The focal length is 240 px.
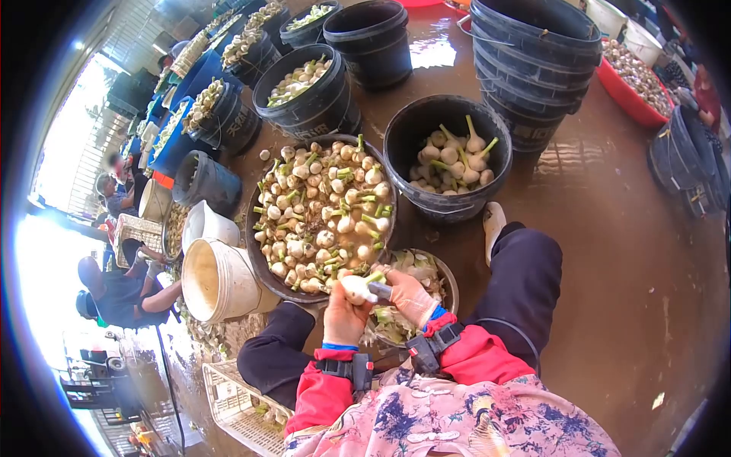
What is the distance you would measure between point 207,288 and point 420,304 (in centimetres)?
96.3

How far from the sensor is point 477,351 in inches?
12.76

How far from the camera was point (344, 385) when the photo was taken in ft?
1.13

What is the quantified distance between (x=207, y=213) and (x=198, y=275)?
307 mm

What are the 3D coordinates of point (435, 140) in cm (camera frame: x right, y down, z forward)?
(14.7, -29.2, 67.5)

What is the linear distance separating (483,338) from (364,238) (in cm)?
49.9

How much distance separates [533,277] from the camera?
1.032 feet

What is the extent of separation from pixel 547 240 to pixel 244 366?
0.70m

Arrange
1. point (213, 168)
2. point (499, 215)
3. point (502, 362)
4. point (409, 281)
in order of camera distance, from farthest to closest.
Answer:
1. point (213, 168)
2. point (499, 215)
3. point (409, 281)
4. point (502, 362)

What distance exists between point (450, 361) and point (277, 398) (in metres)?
0.41

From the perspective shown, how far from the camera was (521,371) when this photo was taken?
278mm

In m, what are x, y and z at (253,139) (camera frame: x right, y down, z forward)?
(-0.860, -0.613, 1.247)

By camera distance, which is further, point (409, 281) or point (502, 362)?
point (409, 281)

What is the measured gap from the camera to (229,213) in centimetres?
109.6

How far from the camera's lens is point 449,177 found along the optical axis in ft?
2.27

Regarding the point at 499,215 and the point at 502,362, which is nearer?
the point at 502,362

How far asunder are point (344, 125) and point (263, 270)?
2.150ft

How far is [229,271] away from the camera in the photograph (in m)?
0.65

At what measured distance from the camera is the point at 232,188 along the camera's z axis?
1.11 m

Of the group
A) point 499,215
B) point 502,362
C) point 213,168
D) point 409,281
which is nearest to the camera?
point 502,362

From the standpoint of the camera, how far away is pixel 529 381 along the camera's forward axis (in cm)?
25.2

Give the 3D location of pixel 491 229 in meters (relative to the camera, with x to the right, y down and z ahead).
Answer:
(0.354, -0.021, 0.746)
